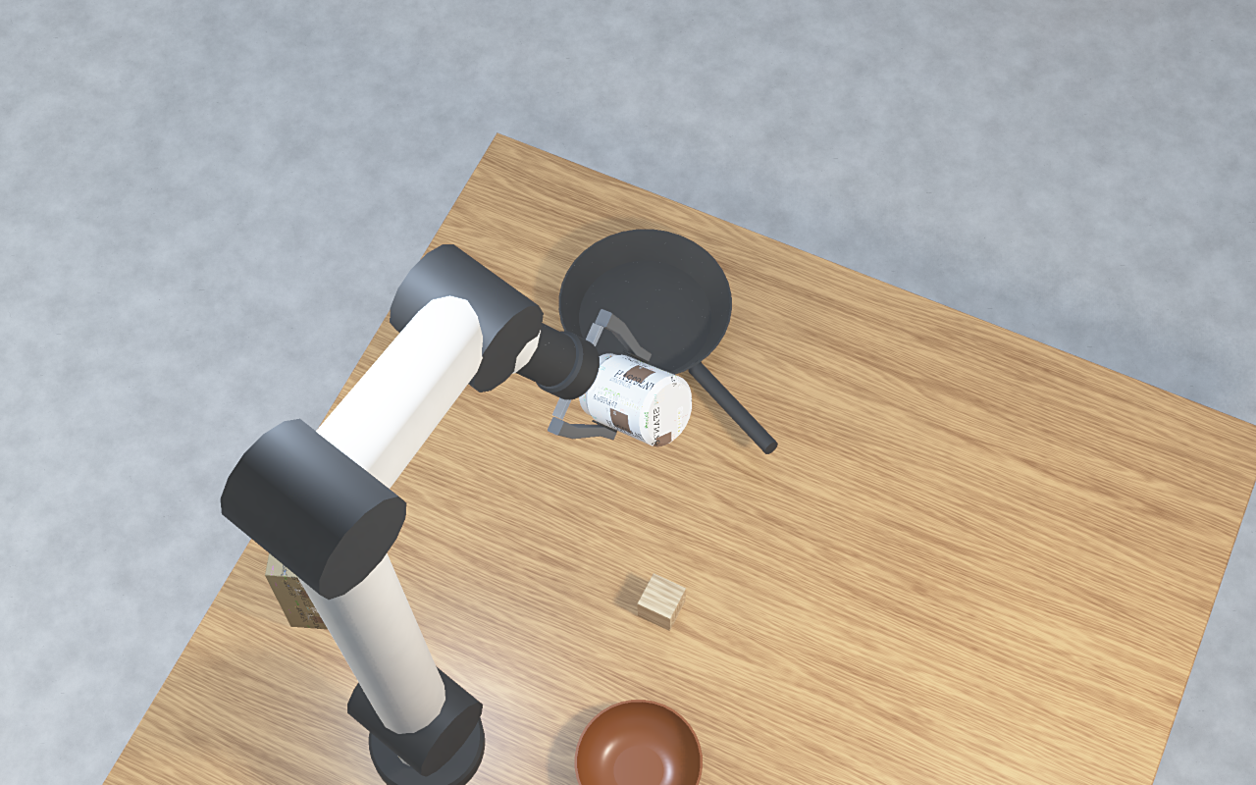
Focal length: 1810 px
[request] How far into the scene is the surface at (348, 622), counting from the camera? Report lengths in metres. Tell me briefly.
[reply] The surface at (348, 622) sits about 1.72 meters away.
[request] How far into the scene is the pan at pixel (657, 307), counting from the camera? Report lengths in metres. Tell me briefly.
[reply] The pan at pixel (657, 307) sits about 2.55 meters away.
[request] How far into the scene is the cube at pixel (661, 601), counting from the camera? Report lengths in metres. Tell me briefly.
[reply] The cube at pixel (661, 601) sits about 2.30 meters away.
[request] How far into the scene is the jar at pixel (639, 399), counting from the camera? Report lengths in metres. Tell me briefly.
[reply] The jar at pixel (639, 399) sits about 2.04 meters away.
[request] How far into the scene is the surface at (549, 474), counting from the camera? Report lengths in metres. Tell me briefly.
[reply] The surface at (549, 474) sits about 2.43 meters away.
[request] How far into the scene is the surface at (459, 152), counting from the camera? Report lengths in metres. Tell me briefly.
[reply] The surface at (459, 152) sits about 3.54 meters away.
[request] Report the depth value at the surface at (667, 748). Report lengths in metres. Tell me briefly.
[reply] Depth: 2.26 meters.
